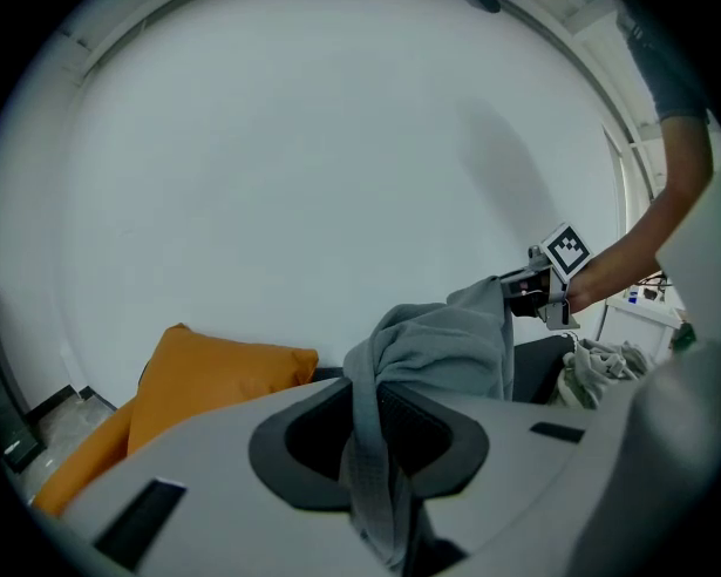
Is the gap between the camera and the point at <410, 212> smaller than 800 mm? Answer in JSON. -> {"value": true}
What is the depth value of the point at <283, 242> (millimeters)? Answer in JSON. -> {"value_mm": 389}
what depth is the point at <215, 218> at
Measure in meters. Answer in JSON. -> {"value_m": 0.356}
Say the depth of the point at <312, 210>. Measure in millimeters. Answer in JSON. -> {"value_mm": 382}
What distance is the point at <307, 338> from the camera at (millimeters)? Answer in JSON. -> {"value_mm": 407}
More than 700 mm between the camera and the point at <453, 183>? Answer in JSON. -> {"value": false}
